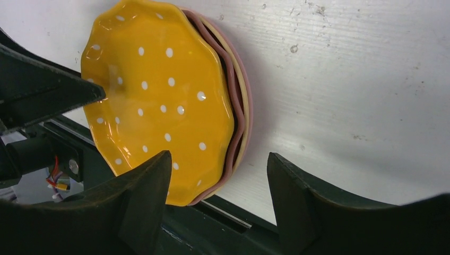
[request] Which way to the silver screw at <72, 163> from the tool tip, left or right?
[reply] Aligning the TCP with the silver screw at <72, 163> requires a shift to the left.
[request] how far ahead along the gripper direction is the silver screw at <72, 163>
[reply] The approach-axis offset between the TCP and the silver screw at <72, 163> is 14.1 cm.
